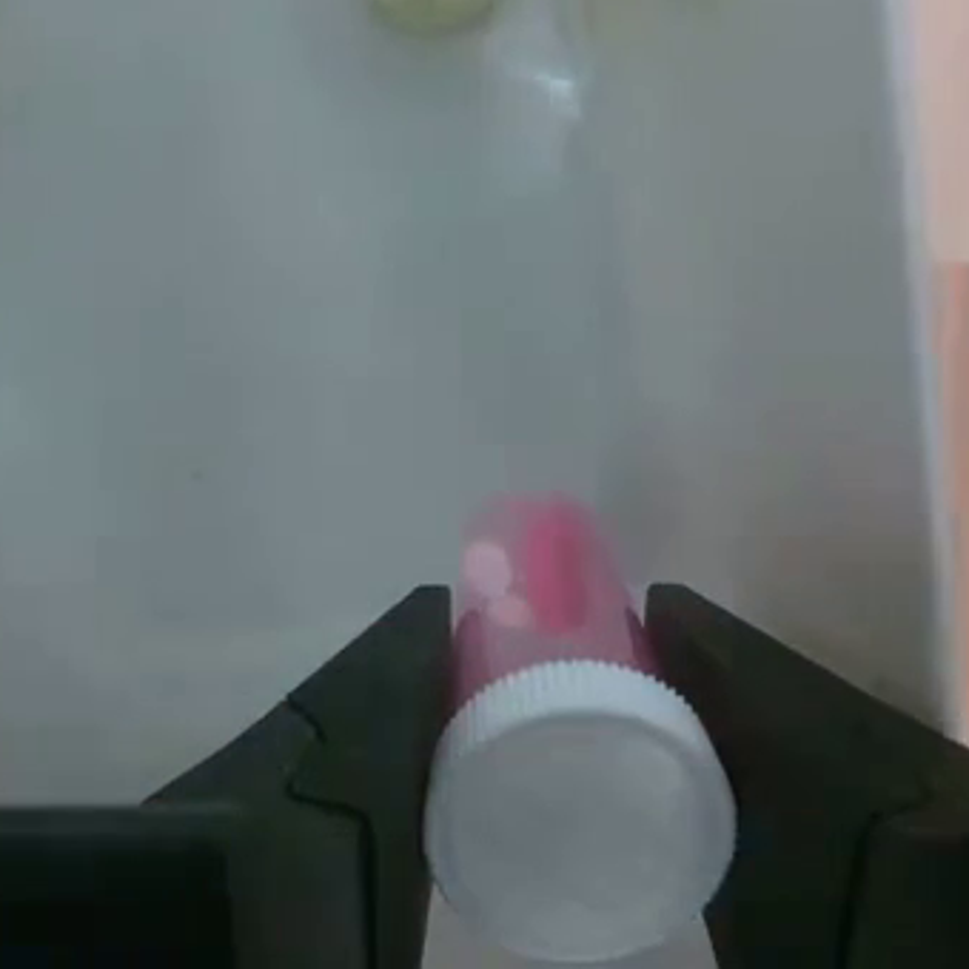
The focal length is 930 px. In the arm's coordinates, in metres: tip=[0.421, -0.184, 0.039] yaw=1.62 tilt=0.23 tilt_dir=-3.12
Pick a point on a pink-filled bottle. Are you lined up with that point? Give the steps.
Pink-filled bottle: at (571, 779)
Going straight down, the gripper lands at: (549, 618)
Gap right in the image ≈ -0.003 m
Gap up in the image ≈ -0.001 m
Image right, in the arm's axes = (cos(yaw), sin(yaw)) = (cos(1.62), sin(1.62)) = (-0.049, 0.999)
Image up, in the arm's axes = (-sin(yaw), cos(yaw)) = (-0.999, -0.049)
Move = gap right × image right + gap up × image up = -0.003 × (-0.049, 0.999) + (-0.001) × (-0.999, -0.049) = (0.001, -0.003) m
New position = tip + move = (0.421, -0.184) + (0.001, -0.003) = (0.422, -0.187) m
Length of the move = √(0.001² + (-0.003)²) = 0.003 m
Lined up (within 0.02 m)? 0.003 < 0.02, so yes
